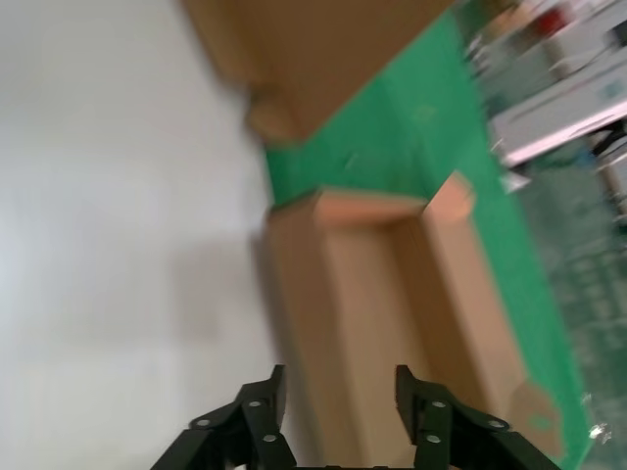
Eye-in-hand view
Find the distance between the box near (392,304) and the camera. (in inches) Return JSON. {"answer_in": 15.2}
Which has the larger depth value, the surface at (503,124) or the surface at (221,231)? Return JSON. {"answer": "surface at (503,124)"}
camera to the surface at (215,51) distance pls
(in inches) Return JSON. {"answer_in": 13.1}
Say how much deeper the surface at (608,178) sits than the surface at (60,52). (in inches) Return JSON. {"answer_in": 194.9}
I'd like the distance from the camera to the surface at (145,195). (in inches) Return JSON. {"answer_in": 10.7}
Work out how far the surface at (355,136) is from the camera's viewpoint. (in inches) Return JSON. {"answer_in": 17.4}
